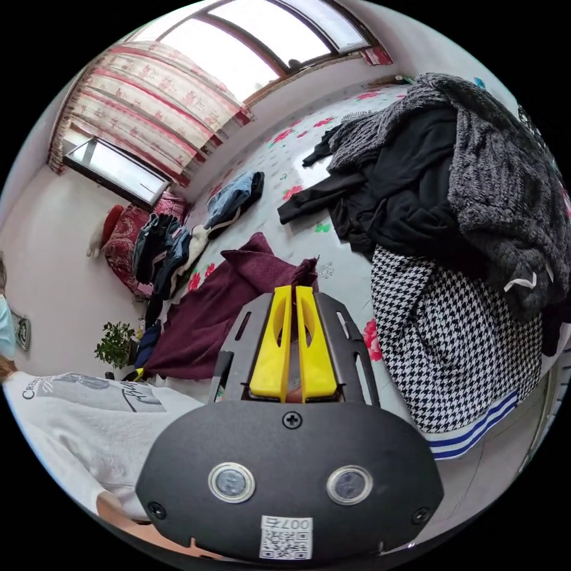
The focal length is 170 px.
**Question:** Now determine: the surface at (383, 300) or the surface at (181, 169), which is farther from the camera?
**Answer:** The surface at (181, 169).

**Question:** What's the camera depth reading for the surface at (197, 265)? Round it.
**Answer:** 41 inches.

**Question:** Which of the two, the surface at (394, 242) or the surface at (224, 152), is further from the camera?
**Answer:** The surface at (224, 152).

**Question:** What distance separates the surface at (341, 238) from the camera? Round it.
**Answer:** 17 inches.

**Question:** How far does the surface at (182, 230) lie from the point of view of this shot? Round it.
**Answer:** 41 inches.

